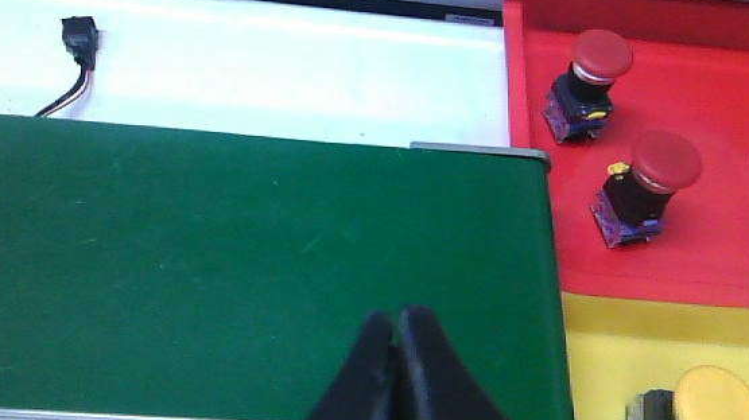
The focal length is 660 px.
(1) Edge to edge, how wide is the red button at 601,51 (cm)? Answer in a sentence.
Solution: I'd say 3.5 centimeters.
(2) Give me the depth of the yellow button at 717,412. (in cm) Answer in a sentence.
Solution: It's roughly 28.9 centimeters from the lens.
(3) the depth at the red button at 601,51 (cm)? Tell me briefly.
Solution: Approximately 40.0 centimeters.
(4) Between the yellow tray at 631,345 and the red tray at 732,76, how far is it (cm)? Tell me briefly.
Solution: Approximately 24.3 centimeters.
